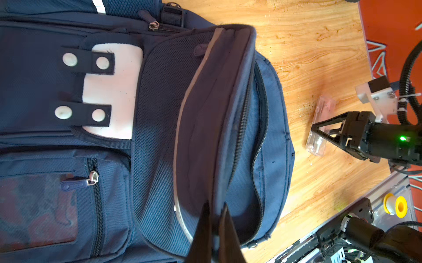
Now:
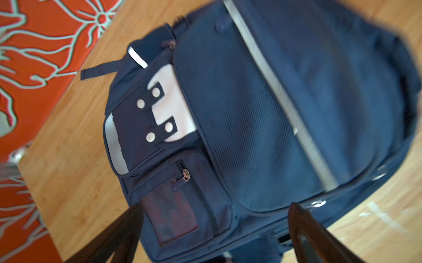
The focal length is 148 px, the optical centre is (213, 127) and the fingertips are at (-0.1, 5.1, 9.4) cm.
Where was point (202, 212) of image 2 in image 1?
[90, 225]
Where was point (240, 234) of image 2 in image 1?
[122, 262]
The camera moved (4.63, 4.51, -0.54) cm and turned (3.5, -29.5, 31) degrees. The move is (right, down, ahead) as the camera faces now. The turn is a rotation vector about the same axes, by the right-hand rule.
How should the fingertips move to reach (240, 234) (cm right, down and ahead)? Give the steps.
Match in image 1: (122, 262)
Lens distortion: small, but non-square pixels can throw off triangulation
Depth by eye ≈ 18.8 cm
Right of the camera ≈ 3.5 cm
Down from the camera ≈ 12.8 cm
From the fingertips = (right, down, depth) − fingertips = (3.5, 12.8, 18.8) − (-0.1, 5.1, 9.4) = (3.6, 7.7, 9.4) cm
Between the fingers? no
